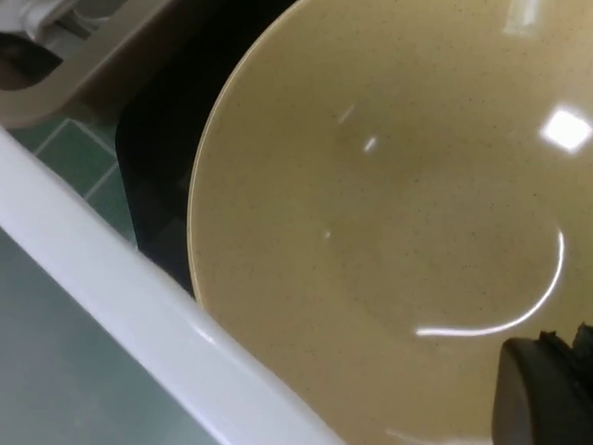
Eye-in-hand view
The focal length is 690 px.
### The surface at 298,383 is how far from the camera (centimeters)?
26.8 cm, roughly.

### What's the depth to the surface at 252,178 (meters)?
About 0.278 m.

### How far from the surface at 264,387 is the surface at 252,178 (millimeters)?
They're about 119 mm apart.

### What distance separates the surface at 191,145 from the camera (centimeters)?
Estimated at 34.6 cm.

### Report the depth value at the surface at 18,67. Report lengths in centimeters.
Somewhere near 35.7 cm.

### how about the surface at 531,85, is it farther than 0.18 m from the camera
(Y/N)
Y.

